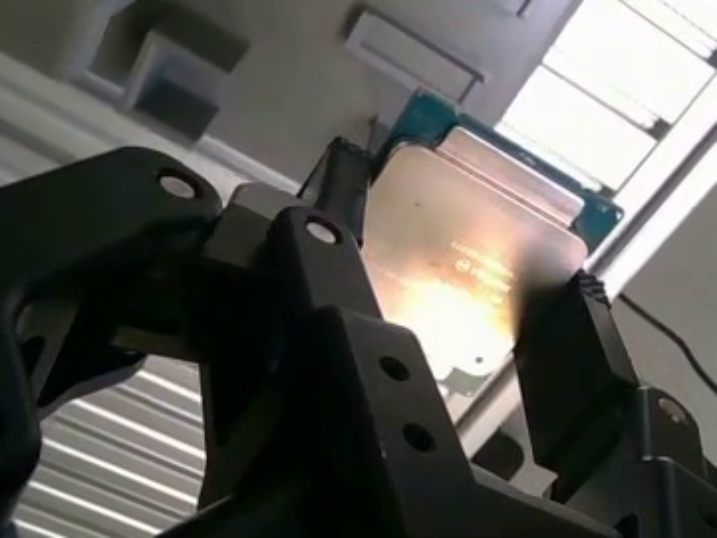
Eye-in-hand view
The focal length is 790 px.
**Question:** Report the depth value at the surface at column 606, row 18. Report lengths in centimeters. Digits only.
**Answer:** 32.2

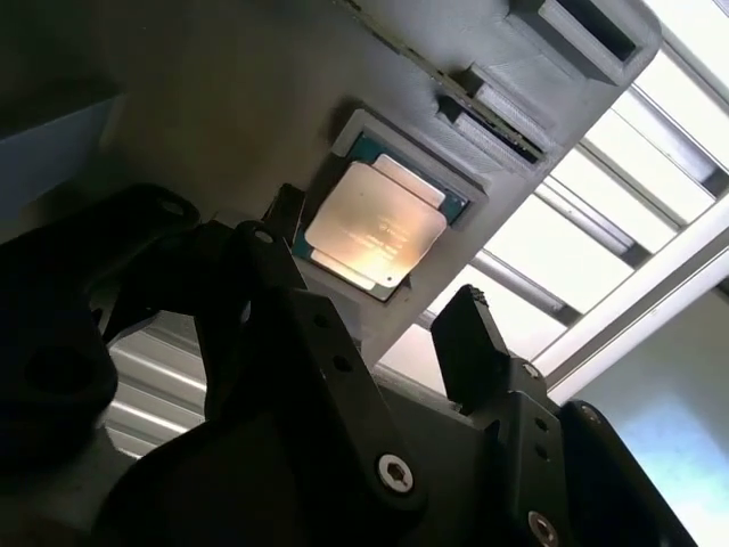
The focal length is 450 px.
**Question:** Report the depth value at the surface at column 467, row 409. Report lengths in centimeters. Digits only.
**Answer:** 12.0

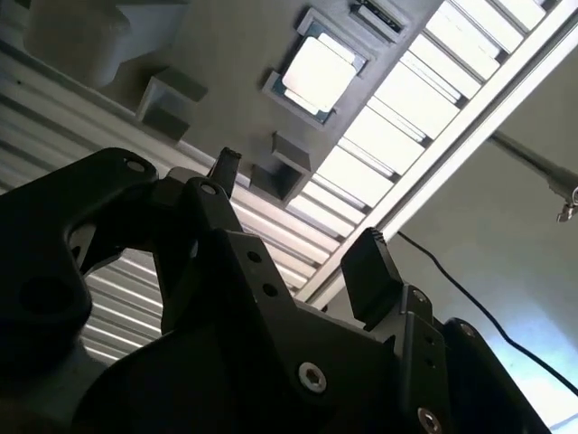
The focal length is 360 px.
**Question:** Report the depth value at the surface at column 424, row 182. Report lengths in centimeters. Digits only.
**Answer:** 32.1

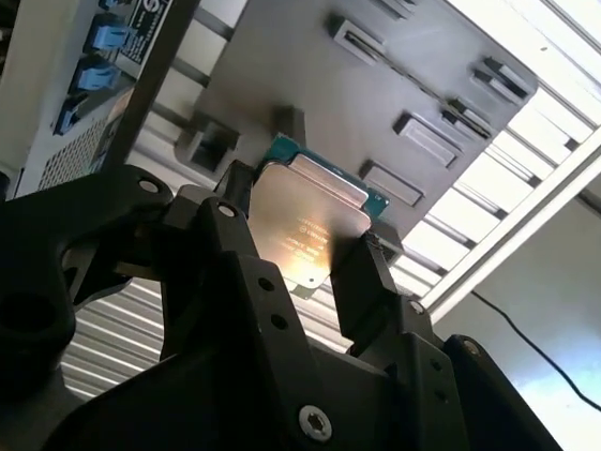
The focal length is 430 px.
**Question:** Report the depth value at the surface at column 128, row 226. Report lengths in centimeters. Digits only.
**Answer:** 9.2

